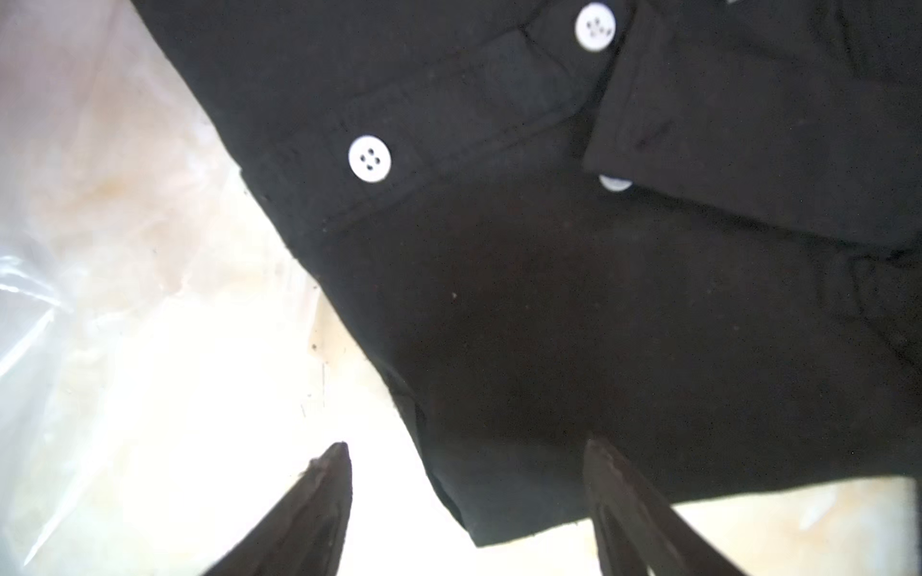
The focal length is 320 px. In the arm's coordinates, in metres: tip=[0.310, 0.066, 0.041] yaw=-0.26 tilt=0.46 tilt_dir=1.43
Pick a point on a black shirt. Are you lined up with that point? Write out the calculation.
Black shirt: pixel (693, 317)
Where the gripper would land: (466, 442)
Offset right in the picture ~ 0.080 m
Offset up in the picture ~ 0.040 m
Picture right, in the arm's axes = (cos(yaw), sin(yaw)) = (cos(-0.26), sin(-0.26)) = (0.966, -0.257)
Picture up, in the arm's axes = (-sin(yaw), cos(yaw)) = (0.257, 0.966)
Move = offset right * picture right + offset up * picture up = 0.080 * (0.966, -0.257) + 0.040 * (0.257, 0.966) = (0.088, 0.018) m
Target = tip + move = (0.310, 0.066) + (0.088, 0.018) = (0.398, 0.084) m
Distance to move = sqrt(0.088**2 + 0.018**2) = 0.090 m
Lined up (within 0.02 m)? 0.090 >= 0.02, so no
